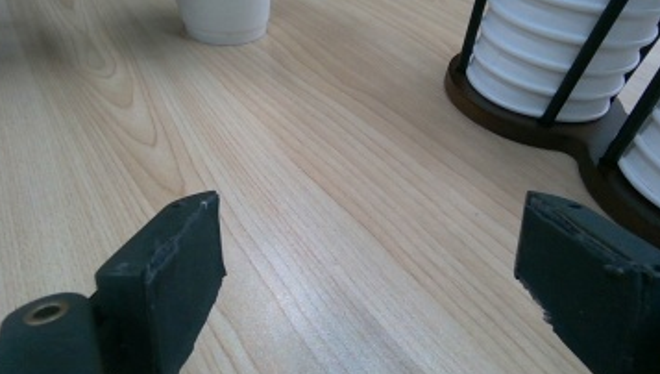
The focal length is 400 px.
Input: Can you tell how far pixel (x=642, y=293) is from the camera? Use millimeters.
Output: 60
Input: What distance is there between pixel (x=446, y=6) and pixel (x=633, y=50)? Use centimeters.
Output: 21.0
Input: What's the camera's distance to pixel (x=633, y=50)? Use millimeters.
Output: 196
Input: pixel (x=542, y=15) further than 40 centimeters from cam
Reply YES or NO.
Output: NO
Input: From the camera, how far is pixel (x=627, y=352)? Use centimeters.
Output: 6.3
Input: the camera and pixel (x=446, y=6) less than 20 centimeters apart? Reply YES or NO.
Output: NO
